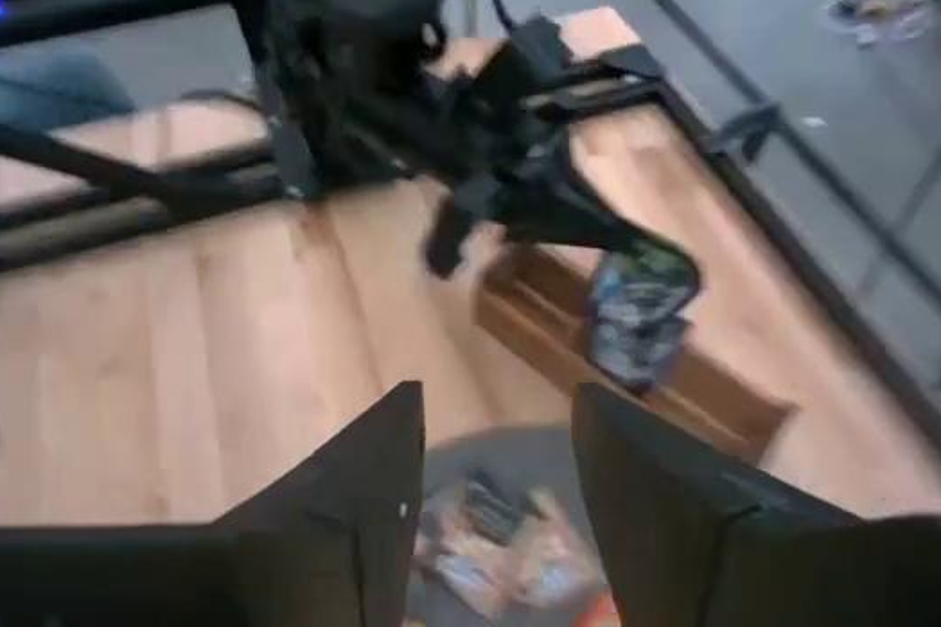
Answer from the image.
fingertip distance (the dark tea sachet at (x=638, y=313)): 12.3 in
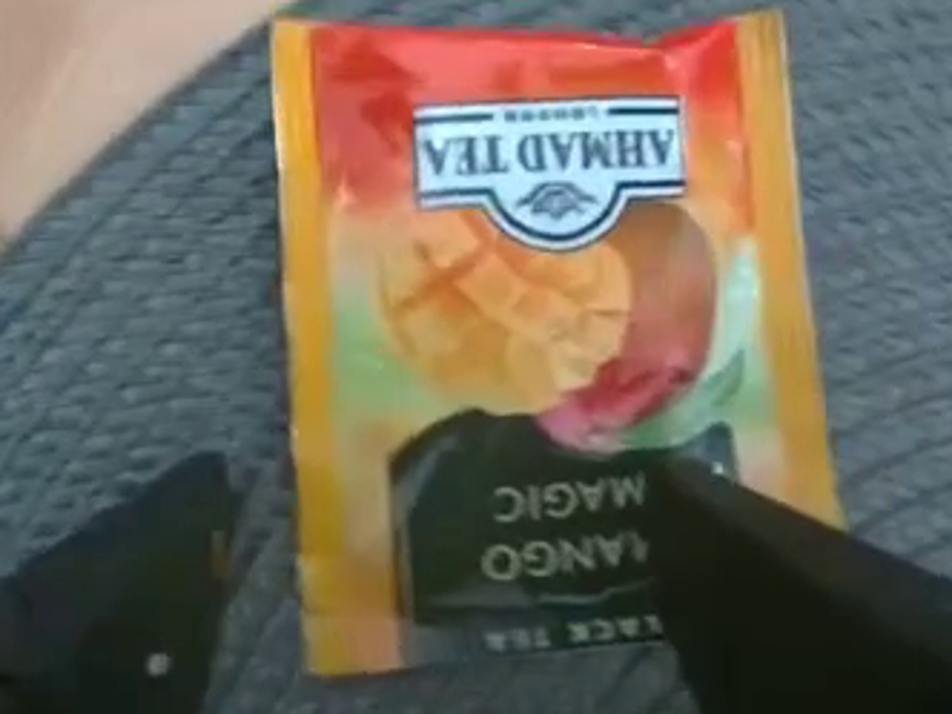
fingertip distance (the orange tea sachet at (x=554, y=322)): 0.9 in
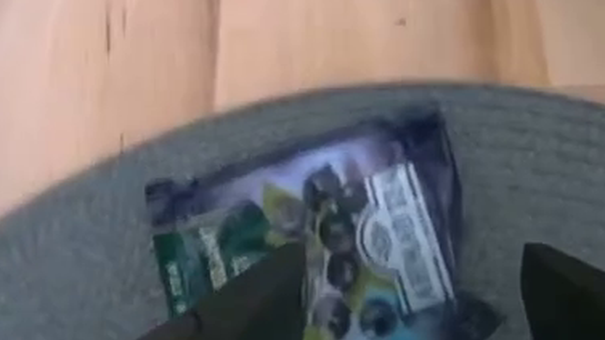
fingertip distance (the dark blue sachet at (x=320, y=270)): 0.9 in
